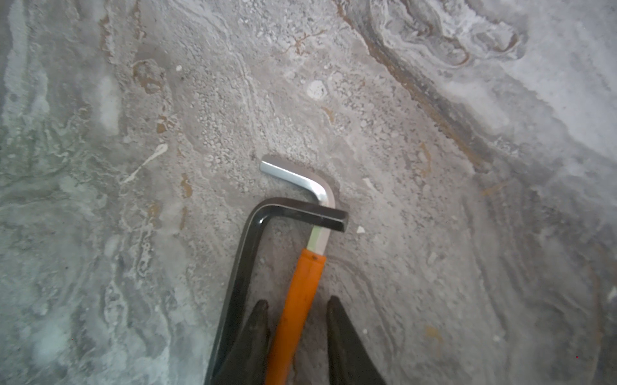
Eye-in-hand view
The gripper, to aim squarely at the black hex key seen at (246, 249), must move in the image up.
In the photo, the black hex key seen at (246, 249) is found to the left of the gripper.
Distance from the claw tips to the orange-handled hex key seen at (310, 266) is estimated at 2 cm.
